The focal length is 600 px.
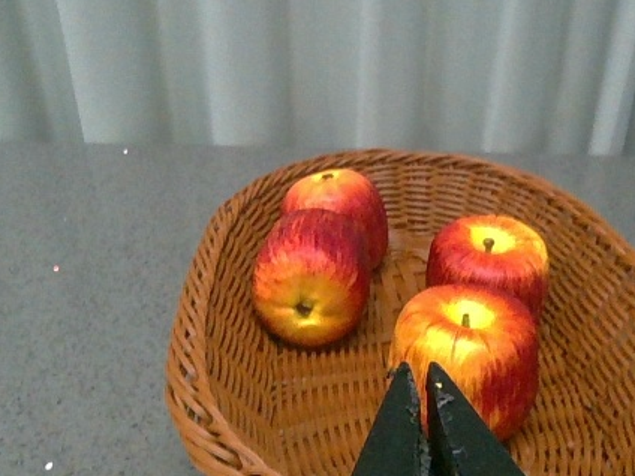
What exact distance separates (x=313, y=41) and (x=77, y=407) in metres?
0.460

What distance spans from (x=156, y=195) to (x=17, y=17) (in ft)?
0.929

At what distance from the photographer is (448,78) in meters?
0.647

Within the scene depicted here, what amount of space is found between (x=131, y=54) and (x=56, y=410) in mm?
448

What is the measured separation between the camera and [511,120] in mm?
641

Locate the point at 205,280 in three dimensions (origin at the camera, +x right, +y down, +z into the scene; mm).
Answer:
(-55, 21, 299)

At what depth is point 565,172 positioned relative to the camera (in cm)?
59.5

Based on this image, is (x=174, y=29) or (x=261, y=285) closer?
(x=261, y=285)

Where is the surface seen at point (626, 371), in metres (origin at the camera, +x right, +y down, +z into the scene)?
(0.149, 0.064, 0.276)

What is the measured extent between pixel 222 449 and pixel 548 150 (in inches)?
23.26

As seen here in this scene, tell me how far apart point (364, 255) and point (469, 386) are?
4.37 inches

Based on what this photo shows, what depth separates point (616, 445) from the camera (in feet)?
0.846

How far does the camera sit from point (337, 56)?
638 mm

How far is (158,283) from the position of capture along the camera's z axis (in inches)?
16.46

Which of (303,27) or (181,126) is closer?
(303,27)

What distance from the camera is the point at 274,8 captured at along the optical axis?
62.5 centimetres

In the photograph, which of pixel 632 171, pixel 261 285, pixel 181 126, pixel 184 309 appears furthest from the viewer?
pixel 181 126

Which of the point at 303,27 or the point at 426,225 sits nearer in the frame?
the point at 426,225

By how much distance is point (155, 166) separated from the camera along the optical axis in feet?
2.021

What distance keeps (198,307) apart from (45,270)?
214mm

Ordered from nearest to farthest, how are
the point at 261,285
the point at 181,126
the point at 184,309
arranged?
1. the point at 184,309
2. the point at 261,285
3. the point at 181,126

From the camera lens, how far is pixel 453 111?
662 millimetres

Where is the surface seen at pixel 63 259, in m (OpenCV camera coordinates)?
(-0.187, 0.016, 0.451)
